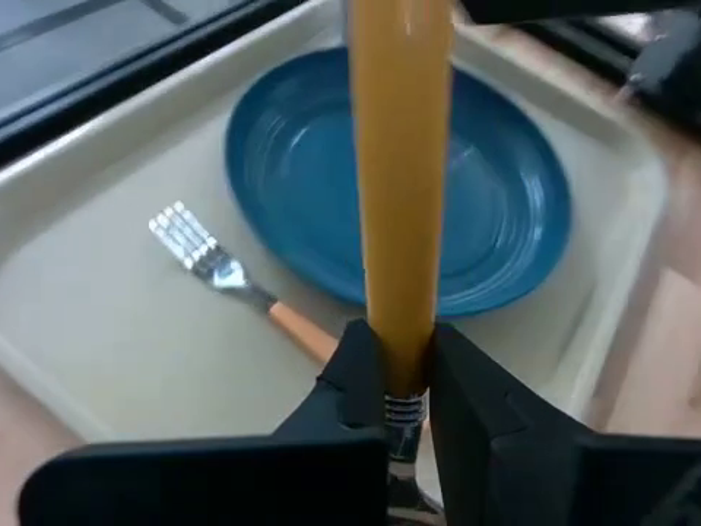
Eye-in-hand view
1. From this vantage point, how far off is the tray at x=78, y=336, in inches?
9.8
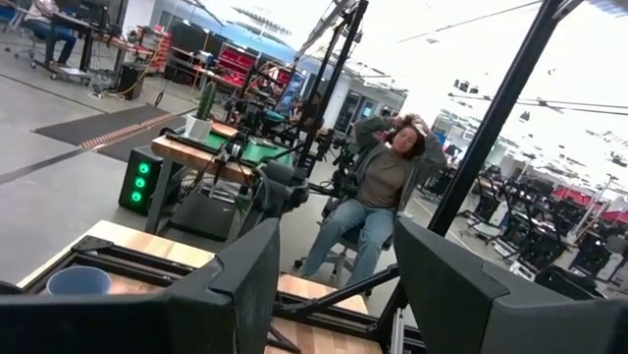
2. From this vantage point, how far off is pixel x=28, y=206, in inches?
81.8
